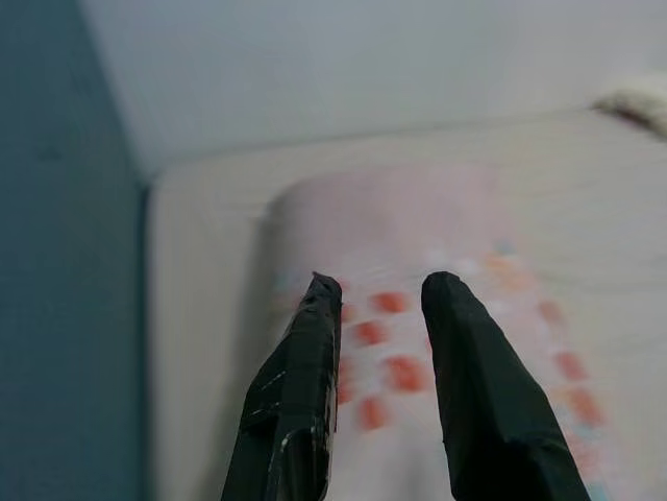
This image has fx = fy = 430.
Question: Measure the surface at (x=446, y=216) to the surface at (x=226, y=49), straight line.
Answer: 57.5 cm

Question: Tell me: the surface at (x=386, y=438) or the surface at (x=226, y=49), which is nearer the camera?
Answer: the surface at (x=386, y=438)

Question: Length of the straight line joining the surface at (x=386, y=438) and the surface at (x=445, y=285)?
Answer: 27.4 cm

